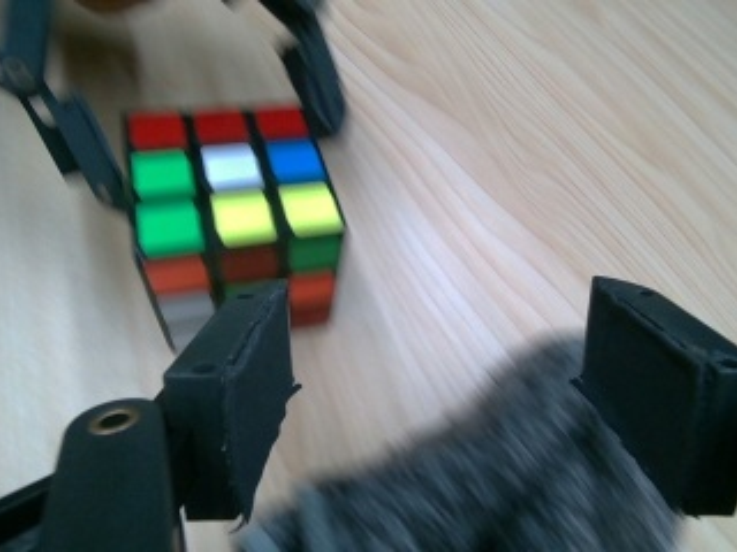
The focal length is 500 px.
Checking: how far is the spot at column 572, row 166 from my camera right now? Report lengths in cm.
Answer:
25.7 centimeters
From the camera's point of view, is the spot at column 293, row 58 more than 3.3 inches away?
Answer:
yes
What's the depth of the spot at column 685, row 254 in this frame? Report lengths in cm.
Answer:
23.4 centimeters
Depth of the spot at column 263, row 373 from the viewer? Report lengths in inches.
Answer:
3.1 inches
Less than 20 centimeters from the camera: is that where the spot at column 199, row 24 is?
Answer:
no
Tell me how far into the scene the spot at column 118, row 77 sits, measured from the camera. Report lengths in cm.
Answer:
24.4 centimeters
